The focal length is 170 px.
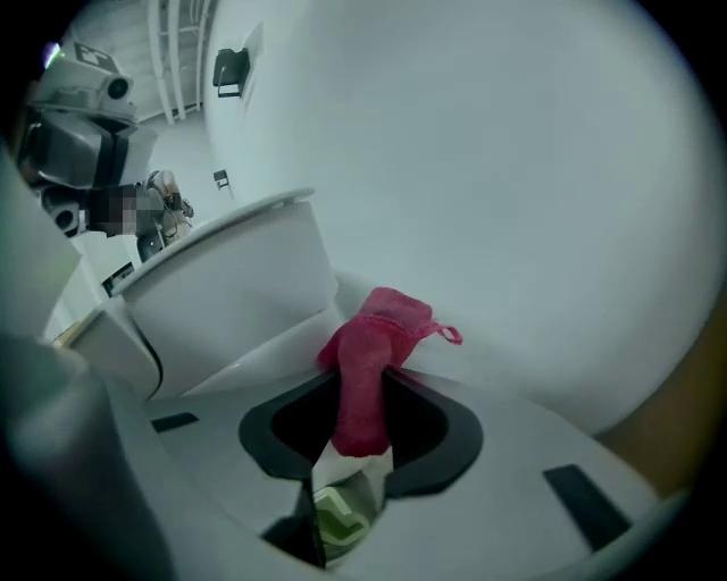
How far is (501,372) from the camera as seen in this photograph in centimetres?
17.6

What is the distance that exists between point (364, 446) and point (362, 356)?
0.053 m

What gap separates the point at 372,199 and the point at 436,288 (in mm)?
141

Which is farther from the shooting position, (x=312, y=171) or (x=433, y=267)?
(x=312, y=171)

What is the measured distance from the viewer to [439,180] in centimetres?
14.1

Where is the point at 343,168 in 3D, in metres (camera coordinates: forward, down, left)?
(0.212, -0.170, 0.028)

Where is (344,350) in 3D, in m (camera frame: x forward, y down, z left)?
(0.098, 0.037, 0.011)

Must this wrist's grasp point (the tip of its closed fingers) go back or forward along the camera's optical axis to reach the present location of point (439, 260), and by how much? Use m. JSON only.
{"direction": "forward", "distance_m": 0.075}

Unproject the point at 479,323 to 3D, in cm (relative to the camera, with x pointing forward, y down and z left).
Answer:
(17.8, 4.2, -13.8)

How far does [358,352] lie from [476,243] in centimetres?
14.6

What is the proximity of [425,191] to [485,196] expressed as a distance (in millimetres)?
59

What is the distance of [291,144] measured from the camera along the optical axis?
25.6 cm

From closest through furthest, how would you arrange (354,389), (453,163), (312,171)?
(354,389) < (453,163) < (312,171)

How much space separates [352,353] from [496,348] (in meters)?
0.188

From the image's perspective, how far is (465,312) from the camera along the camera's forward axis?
187mm

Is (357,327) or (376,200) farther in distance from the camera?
(376,200)

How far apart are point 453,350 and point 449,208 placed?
0.627 ft

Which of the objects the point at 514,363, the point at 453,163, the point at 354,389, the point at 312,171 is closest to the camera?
the point at 354,389

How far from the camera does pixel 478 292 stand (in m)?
0.163

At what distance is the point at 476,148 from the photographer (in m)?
0.102

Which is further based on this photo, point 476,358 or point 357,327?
point 476,358

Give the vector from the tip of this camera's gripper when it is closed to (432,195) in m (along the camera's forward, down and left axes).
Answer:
(0.046, -0.147, -0.076)

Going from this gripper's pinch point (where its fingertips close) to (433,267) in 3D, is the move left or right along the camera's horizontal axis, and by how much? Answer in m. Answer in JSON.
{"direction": "right", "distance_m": 0.089}

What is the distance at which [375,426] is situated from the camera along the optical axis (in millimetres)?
81

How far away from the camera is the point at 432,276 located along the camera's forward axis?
0.652 feet

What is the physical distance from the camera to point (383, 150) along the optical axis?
0.160m

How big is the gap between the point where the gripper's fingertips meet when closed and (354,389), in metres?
0.019
